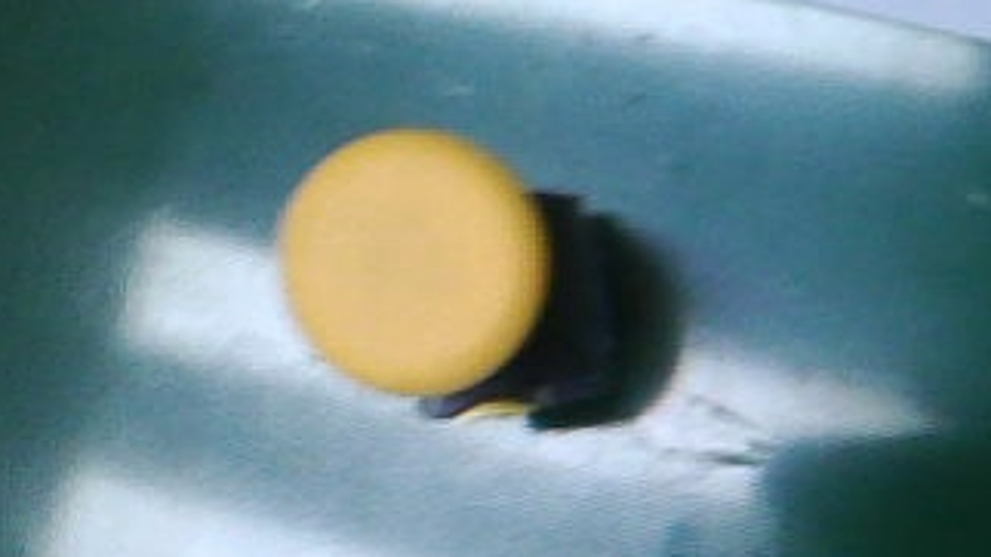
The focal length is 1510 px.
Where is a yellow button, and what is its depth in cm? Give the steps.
Position in the image: (417, 241)
Edges: (284, 263), (549, 263)
Span in the image = 549 − 284 = 265 px
Actual span ≈ 3.5 cm
Depth = focal length × actual span / span in the image = 1510 × 3.5 / 265 = 19.9 cm
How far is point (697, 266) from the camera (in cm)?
28.2
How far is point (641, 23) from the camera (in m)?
0.288
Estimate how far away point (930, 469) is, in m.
0.273
